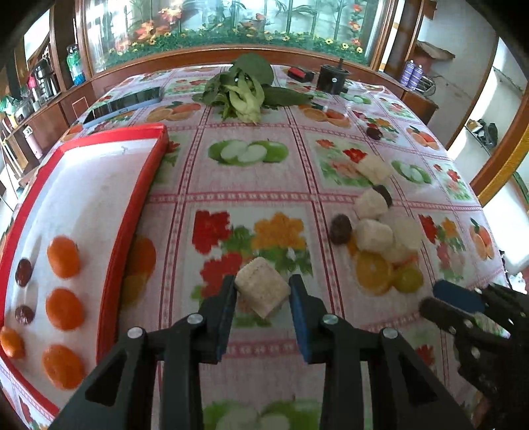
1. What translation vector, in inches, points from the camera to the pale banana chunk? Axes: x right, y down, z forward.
0.0, 1.2, 4.1
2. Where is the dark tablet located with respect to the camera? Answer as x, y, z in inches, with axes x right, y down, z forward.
-9.9, -9.4, 10.4
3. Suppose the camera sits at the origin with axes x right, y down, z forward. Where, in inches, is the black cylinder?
5.8, -12.2, 12.5
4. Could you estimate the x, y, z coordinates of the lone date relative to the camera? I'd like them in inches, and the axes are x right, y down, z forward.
6.8, -5.7, 9.9
